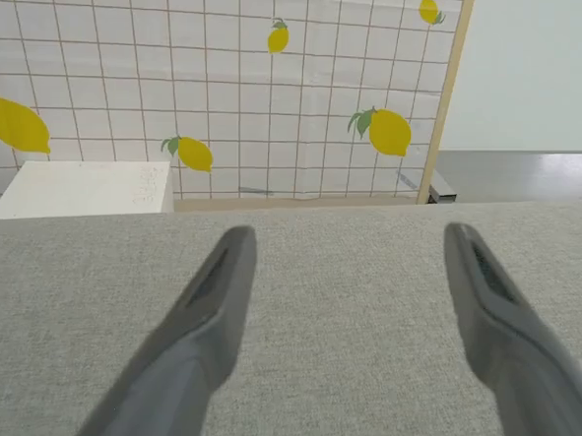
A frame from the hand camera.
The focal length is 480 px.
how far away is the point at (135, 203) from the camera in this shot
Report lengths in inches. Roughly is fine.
29 in
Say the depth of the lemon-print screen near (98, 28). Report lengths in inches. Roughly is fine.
28 in
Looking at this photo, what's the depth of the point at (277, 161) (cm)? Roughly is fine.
87 cm
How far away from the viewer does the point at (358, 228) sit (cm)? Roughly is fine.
32 cm
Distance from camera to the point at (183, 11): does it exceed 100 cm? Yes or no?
no
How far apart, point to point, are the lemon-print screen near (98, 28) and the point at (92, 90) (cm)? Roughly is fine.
10 cm
